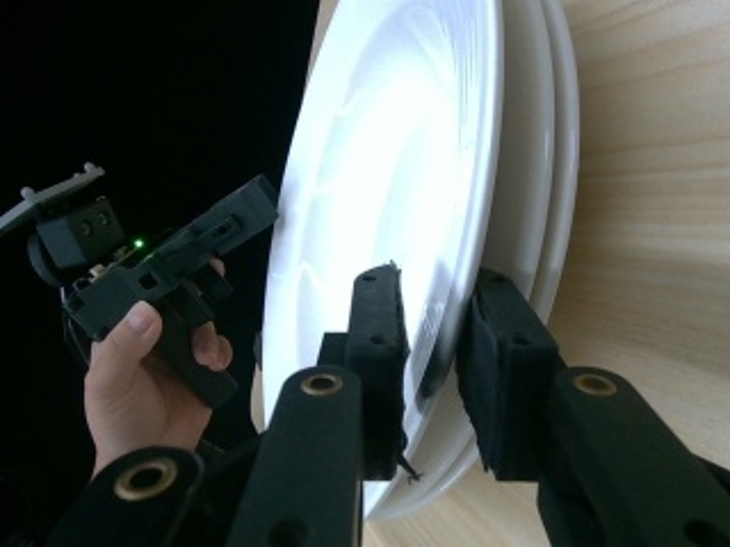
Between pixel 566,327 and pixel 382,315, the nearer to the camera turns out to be pixel 382,315.
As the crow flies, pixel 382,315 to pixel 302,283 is 0.182 m.
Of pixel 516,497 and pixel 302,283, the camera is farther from pixel 302,283.
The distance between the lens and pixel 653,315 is 0.119 m.
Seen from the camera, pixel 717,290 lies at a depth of 0.106 m.
